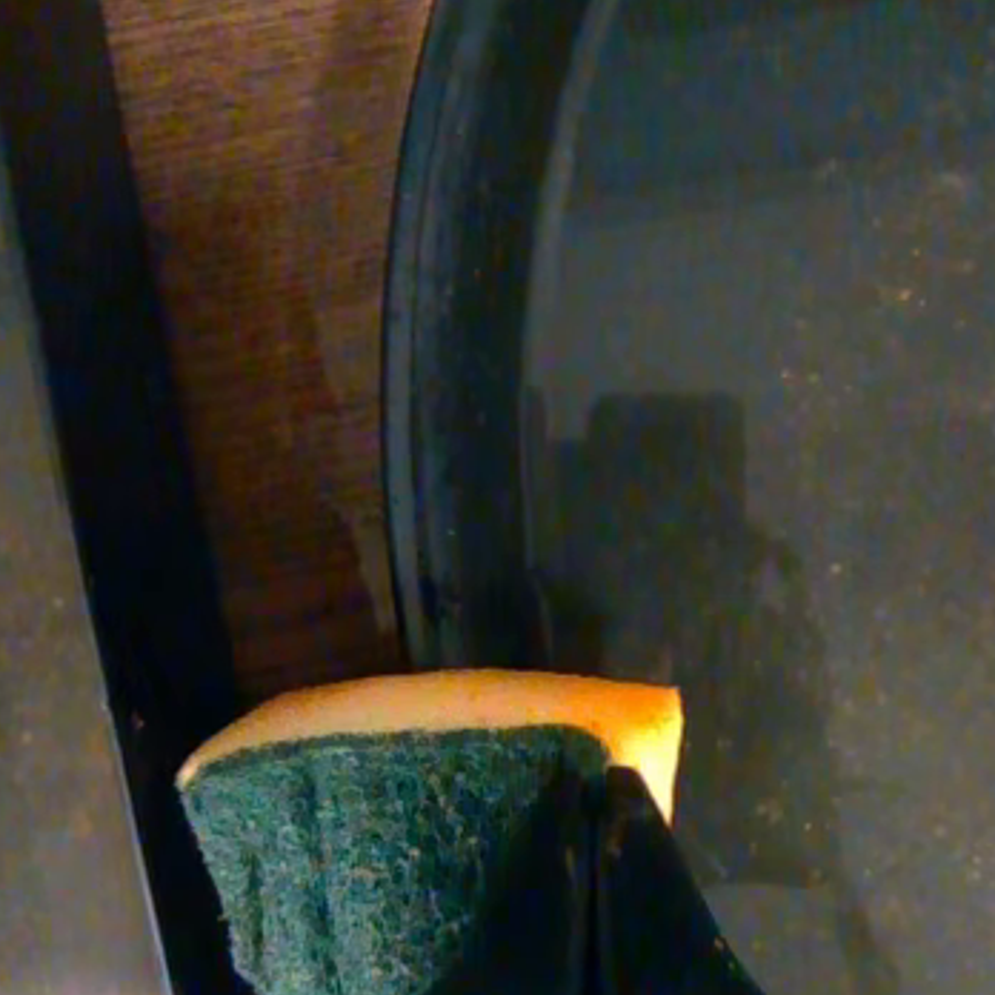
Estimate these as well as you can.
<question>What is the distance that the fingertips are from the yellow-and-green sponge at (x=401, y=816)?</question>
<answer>2.1 cm in a straight line.</answer>
